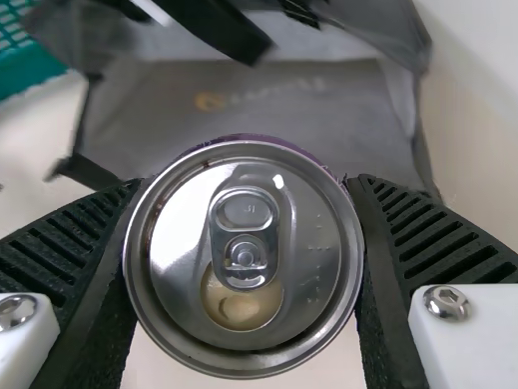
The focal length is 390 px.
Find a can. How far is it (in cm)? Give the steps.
Pixel: (244, 251)
Endpoints: (203, 144), (284, 371)
Apparent size = √((284 − 203)² + (371 − 144)²) = 241 px
Physical size ≈ 5.4 cm
Distance = focal length × physical size ÷ apparent size = 390 × 5.4 ÷ 241 = 8.7 cm
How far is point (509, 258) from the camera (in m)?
0.076
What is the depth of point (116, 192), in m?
0.105
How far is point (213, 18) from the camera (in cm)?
23.3
